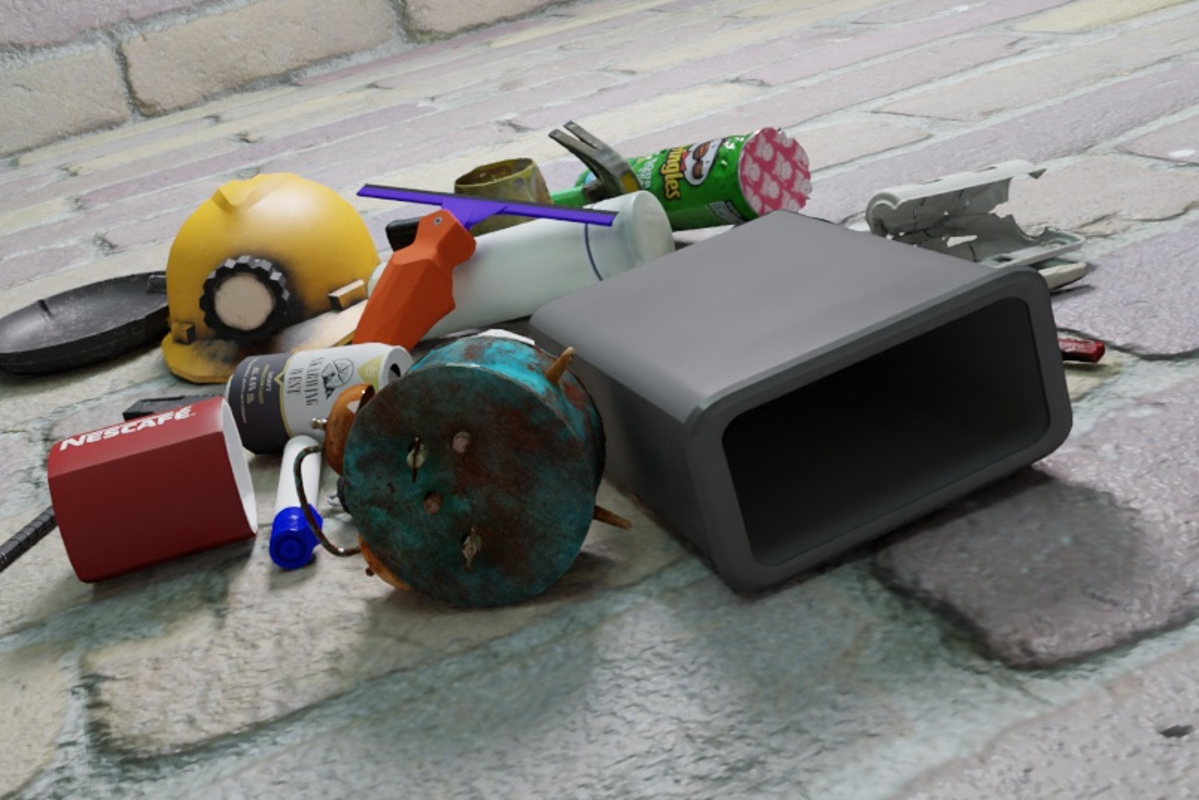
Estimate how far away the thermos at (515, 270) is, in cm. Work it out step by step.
Edge pixels: (354, 332), (676, 248)
Actual span parallel to the image plane ≈ 24.0 cm
Span in pixels = √((676 − 354)² + (332 − 248)²) = 333 px
Focal length ≈ 1370 px
Distance = focal length × actual span / span in pixels = 1370 × 24.0 / 333 = 98.7 cm
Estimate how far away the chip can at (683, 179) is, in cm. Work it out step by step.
Edge pixels: (555, 203), (805, 150)
Actual span parallel to the image plane ≈ 20.6 cm
Span in pixels = √((805 − 555)² + (203 − 150)²) = 256 px
Distance = focal length × actual span / span in pixels = 1370 × 20.6 / 256 = 110.2 cm
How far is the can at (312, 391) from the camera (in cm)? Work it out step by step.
Edge pixels: (234, 417), (409, 353)
Actual span parallel to the image plane ≈ 12.0 cm
Span in pixels = √((409 − 234)² + (417 − 353)²) = 186 px
Distance = focal length × actual span / span in pixels = 1370 × 12.0 / 186 = 88.4 cm
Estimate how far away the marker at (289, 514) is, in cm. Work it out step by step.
Edge pixels: (295, 437), (294, 569)
Actual span parallel to the image plane ≈ 7.7 cm
Span in pixels = √((295 − 294)² + (569 − 437)²) = 132 px
Distance = focal length × actual span / span in pixels = 1370 × 7.7 / 132 = 79.9 cm
